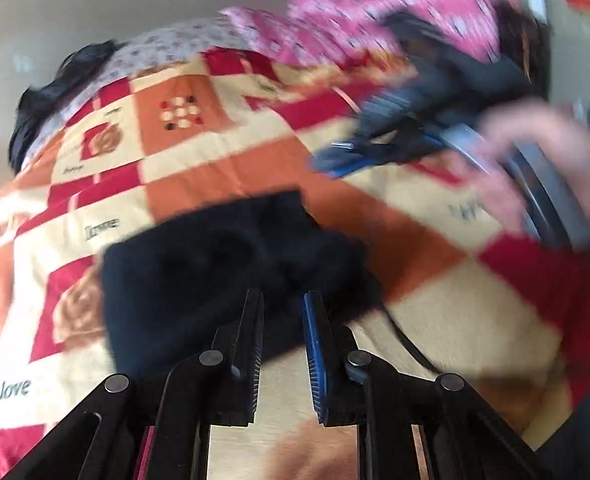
Compare the depth of pixel (321, 188) and pixel (337, 307); which is closer to the camera?
[A] pixel (337, 307)
[B] pixel (321, 188)
A
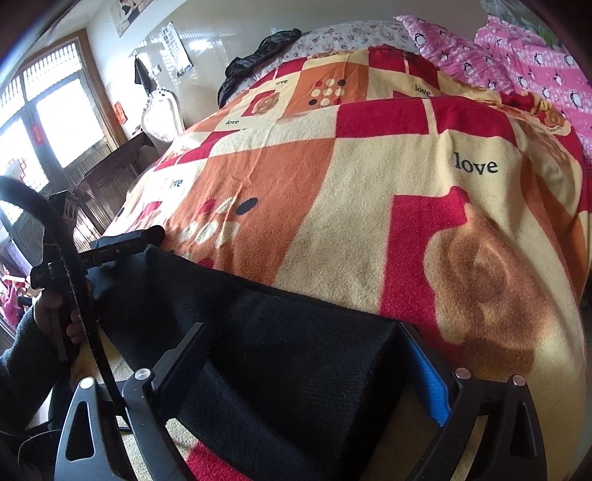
Compare the depth of pixel (442, 363) and pixel (200, 189); which is closer to the camera?
[A] pixel (200, 189)
[B] pixel (442, 363)
B
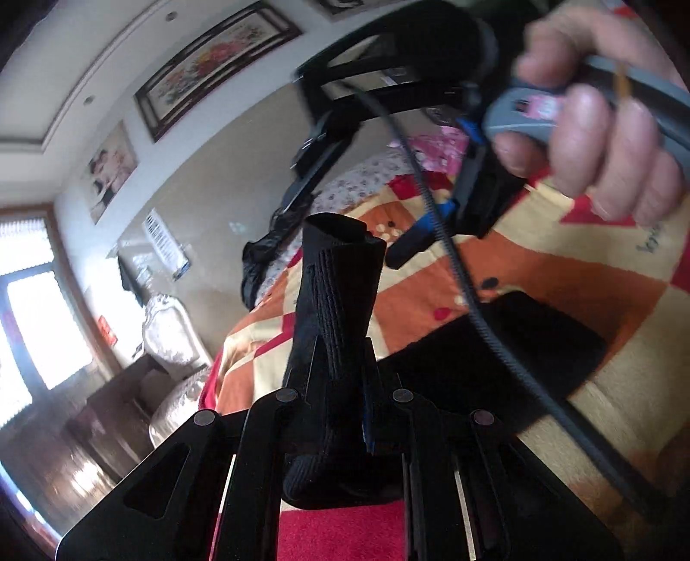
Compare the depth of pixel (192, 388) and pixel (236, 196); which is closer to the camera?
[A] pixel (236, 196)
[B] pixel (192, 388)
B
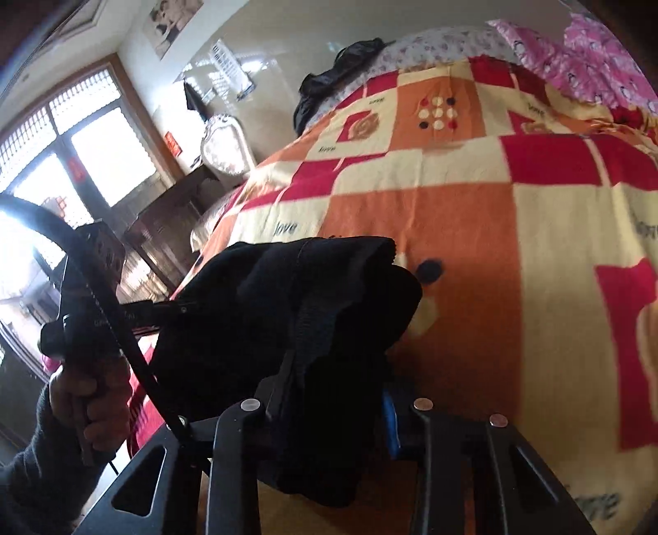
Compare the depth of pixel (424, 338) and pixel (496, 421); which is closer to the camera?
[A] pixel (424, 338)
[B] pixel (496, 421)
B
